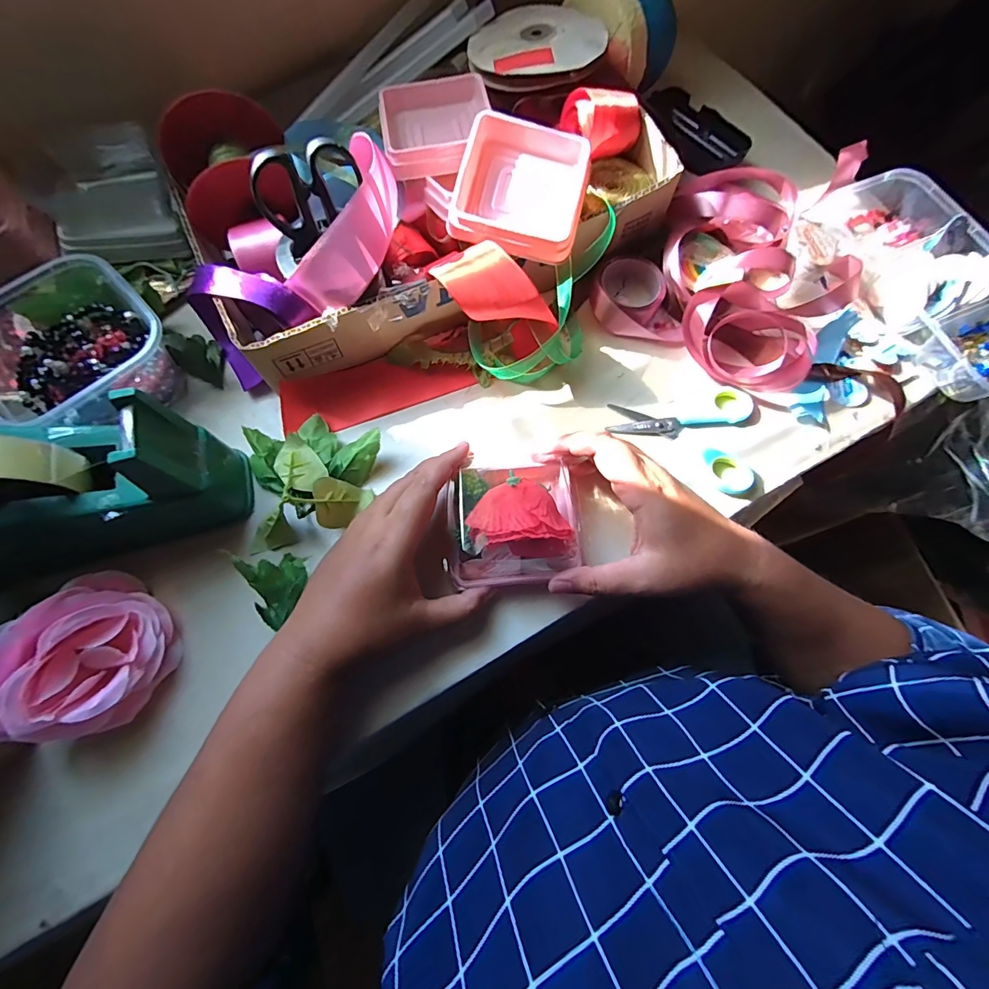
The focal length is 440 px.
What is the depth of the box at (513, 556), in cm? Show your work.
Opposite edges: (448, 525), (579, 525)
Real size parallel to the image plane ≈ 8.9 cm
Apparent size = 579 - 448 = 131 px
Distance from the camera = focal length × real size / apparent size = 440 × 8.9 / 131 = 29.9 cm
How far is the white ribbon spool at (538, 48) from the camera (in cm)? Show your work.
Opposite edges: (466, 54), (608, 39)
Real size parallel to the image plane ≈ 12.0 cm
Apparent size = √((608 - 466)² + (54 - 39)²) = 143 px
Distance from the camera = focal length × real size / apparent size = 440 × 12.0 / 143 = 36.9 cm
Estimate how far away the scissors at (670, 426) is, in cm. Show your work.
Opposite edges: (608, 407), (758, 408)
Real size parallel to the image plane ≈ 11.7 cm
Apparent size = √((758 - 608)² + (408 - 407)²) = 150 px
Distance from the camera = focal length × real size / apparent size = 440 × 11.7 / 150 = 34.3 cm
